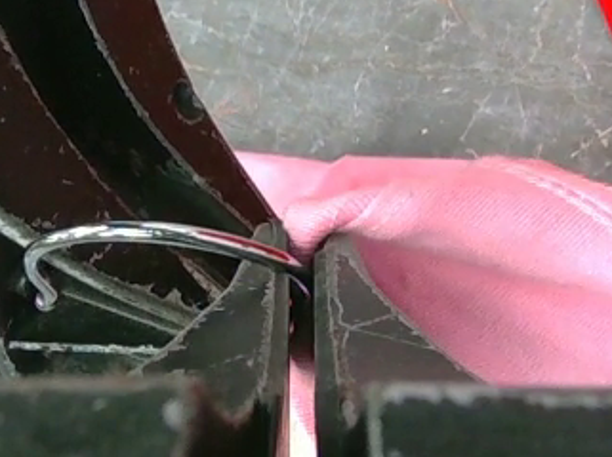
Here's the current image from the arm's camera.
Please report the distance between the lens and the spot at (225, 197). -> 16.0 centimetres
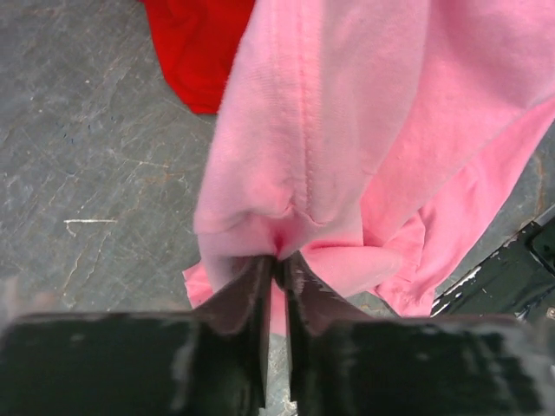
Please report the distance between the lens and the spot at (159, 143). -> 41.7 centimetres
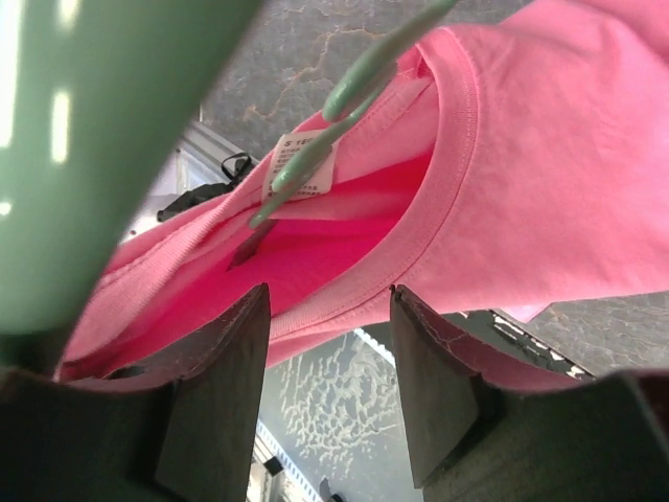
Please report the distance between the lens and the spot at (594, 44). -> 21.0 centimetres
